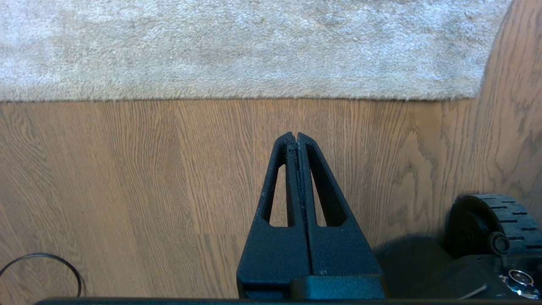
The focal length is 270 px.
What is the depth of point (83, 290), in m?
0.67
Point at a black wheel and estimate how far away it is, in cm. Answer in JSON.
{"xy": [484, 214], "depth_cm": 43.5}
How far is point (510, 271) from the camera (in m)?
0.33
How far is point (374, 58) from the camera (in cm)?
40.7
